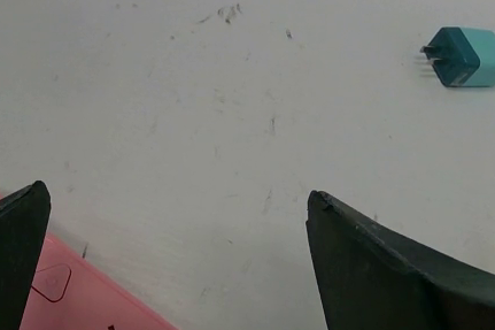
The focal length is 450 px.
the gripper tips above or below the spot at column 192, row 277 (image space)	above
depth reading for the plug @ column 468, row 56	32.1 centimetres
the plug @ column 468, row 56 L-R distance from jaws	20.1 centimetres right
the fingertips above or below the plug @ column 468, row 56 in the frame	below
